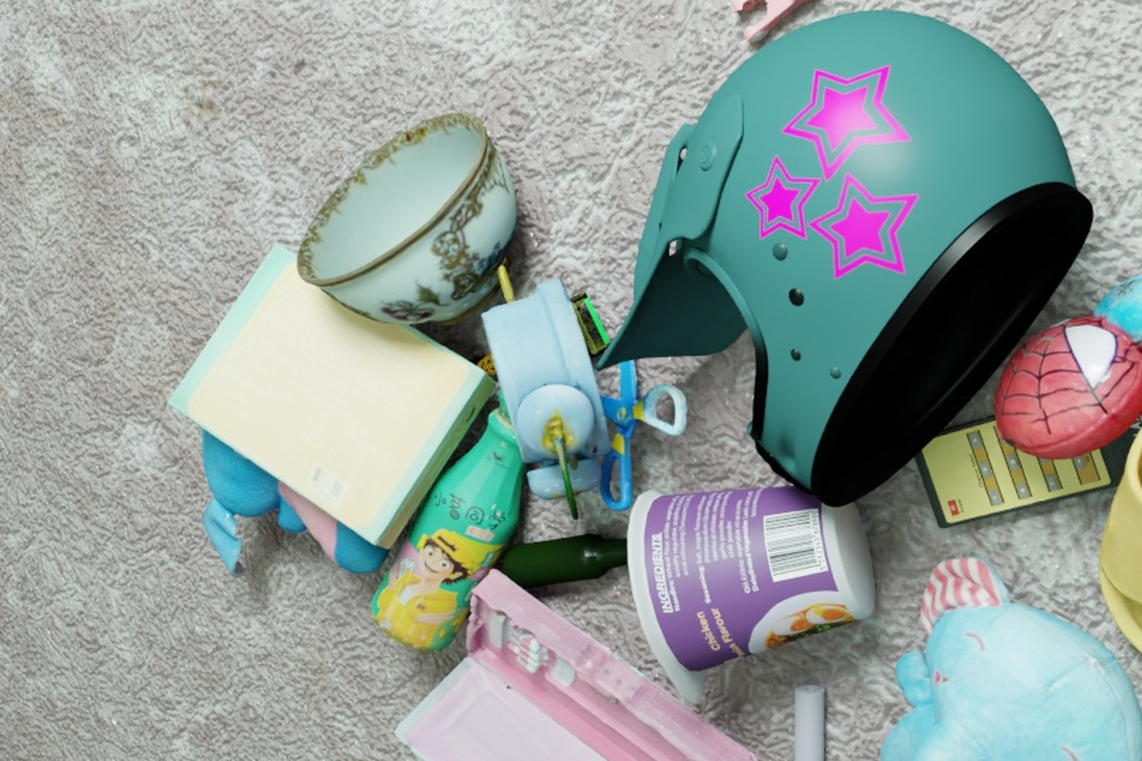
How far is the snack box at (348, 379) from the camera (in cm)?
92.6
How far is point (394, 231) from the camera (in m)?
0.840
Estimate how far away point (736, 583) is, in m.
0.739
